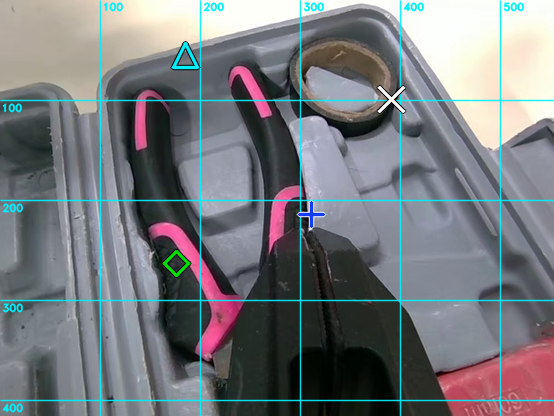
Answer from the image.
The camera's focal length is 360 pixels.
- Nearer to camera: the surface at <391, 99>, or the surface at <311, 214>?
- the surface at <311, 214>
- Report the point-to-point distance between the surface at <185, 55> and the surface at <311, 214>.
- 83 millimeters
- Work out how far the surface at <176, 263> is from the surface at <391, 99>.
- 100 millimeters
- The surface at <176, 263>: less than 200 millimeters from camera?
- yes
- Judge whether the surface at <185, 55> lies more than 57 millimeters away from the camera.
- yes
